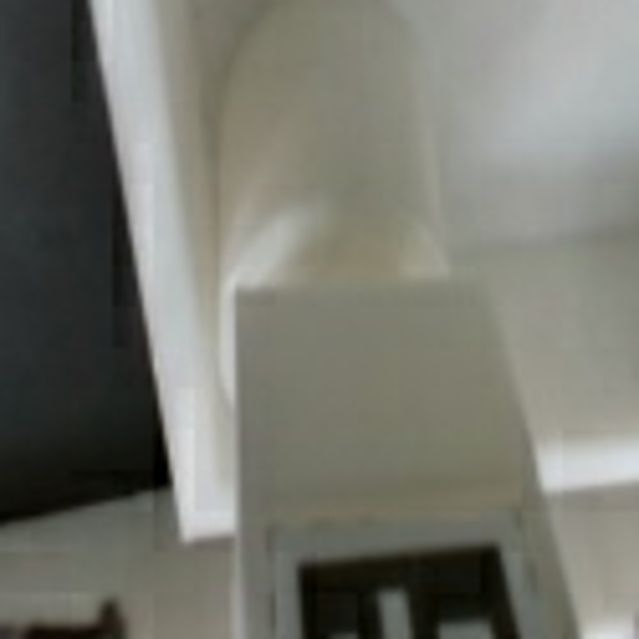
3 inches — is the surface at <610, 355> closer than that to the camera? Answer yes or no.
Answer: No.
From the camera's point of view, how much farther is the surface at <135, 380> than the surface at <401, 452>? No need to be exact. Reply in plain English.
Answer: Depth difference is 3 inches.
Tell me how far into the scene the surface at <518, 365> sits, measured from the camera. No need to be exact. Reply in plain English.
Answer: Roughly 5 inches.
